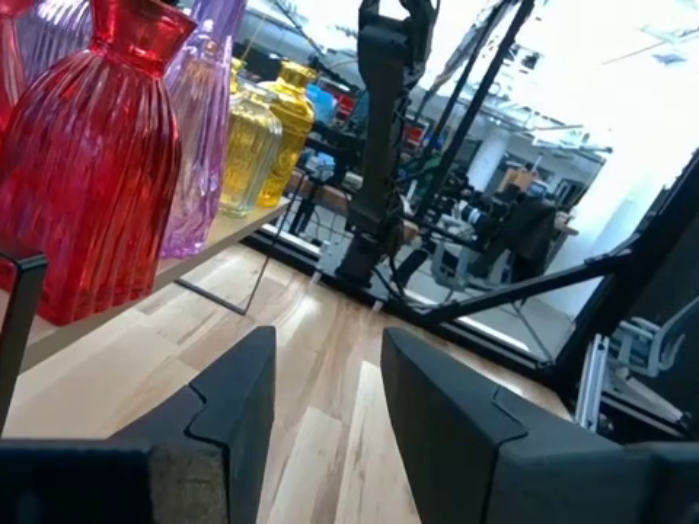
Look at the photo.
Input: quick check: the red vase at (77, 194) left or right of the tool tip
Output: Left.
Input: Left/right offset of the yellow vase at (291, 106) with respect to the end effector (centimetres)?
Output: 1.2 cm to the left.
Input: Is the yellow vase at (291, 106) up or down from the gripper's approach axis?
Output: Up.
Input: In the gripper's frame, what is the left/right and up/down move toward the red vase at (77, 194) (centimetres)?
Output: 8.2 cm to the left, then 2.4 cm up.
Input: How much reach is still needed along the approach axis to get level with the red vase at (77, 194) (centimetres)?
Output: 5.9 cm.
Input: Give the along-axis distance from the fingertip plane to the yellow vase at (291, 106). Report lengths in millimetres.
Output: 322 mm.
